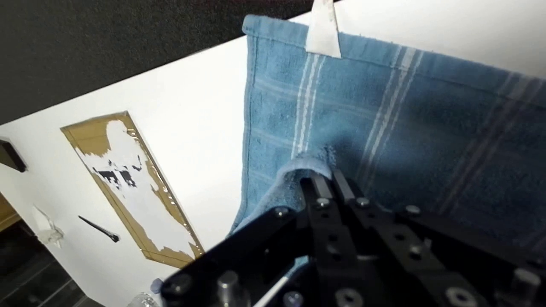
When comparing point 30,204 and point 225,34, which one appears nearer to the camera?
point 225,34

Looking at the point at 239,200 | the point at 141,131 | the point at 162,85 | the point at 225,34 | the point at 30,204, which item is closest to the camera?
the point at 225,34

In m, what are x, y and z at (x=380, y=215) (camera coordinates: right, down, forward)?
(0.044, 0.025, 0.115)

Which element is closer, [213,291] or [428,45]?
[213,291]

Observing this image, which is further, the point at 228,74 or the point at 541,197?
the point at 228,74

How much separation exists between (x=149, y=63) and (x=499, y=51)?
0.939 feet

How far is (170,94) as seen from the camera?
0.303m

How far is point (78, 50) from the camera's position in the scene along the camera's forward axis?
0.353m

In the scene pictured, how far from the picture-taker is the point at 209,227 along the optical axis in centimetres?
40.4

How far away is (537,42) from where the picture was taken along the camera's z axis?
0.145m

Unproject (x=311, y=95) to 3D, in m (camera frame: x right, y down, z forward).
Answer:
(0.030, -0.040, 0.202)

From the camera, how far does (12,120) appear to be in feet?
1.916

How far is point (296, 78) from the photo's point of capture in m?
0.203

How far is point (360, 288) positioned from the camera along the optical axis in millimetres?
74

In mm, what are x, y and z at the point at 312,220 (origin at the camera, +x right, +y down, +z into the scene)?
(16, 25, 109)

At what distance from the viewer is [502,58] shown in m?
0.154

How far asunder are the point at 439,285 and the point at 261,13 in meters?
0.199

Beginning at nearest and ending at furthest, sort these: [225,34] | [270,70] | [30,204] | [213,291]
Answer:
1. [213,291]
2. [270,70]
3. [225,34]
4. [30,204]

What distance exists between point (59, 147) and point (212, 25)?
0.452 meters

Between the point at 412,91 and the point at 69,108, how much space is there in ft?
1.522

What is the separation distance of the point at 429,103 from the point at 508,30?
0.160 ft

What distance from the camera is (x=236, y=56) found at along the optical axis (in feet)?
0.782

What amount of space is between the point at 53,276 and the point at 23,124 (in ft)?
13.307
